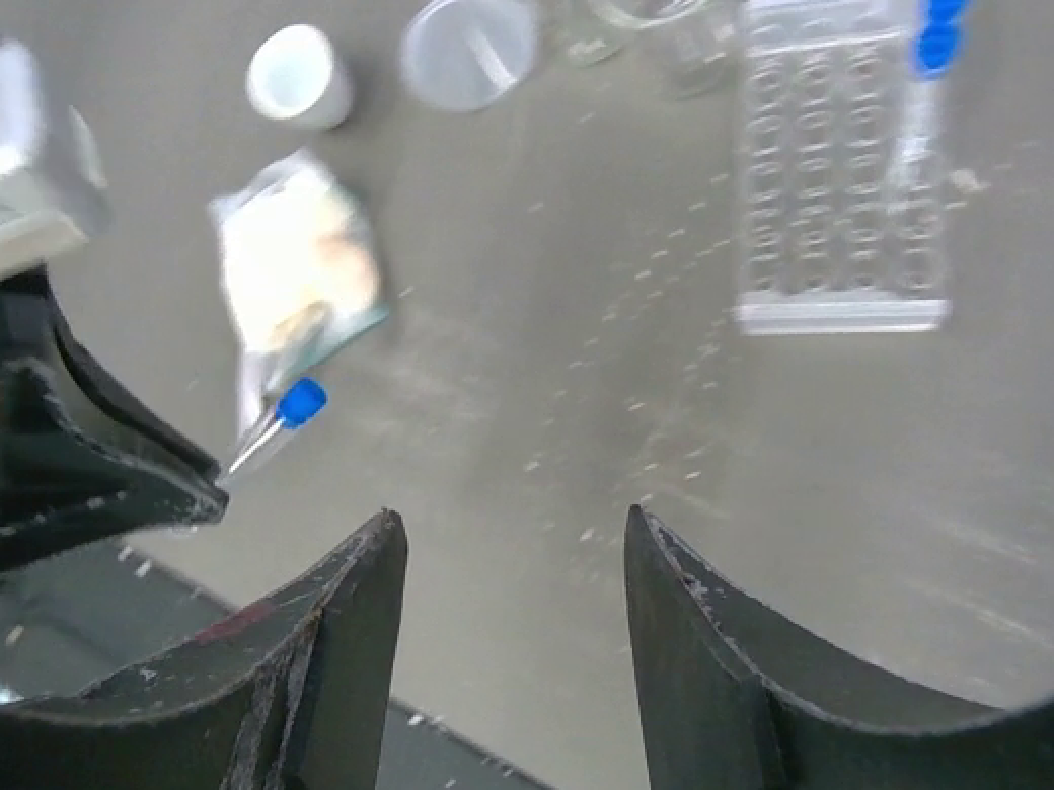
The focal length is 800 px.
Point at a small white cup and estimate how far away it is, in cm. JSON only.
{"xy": [298, 80], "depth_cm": 39.6}
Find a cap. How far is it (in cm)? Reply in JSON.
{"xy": [303, 402], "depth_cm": 27.4}
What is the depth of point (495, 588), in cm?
37.7
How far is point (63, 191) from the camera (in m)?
0.16
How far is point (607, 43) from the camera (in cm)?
37.6
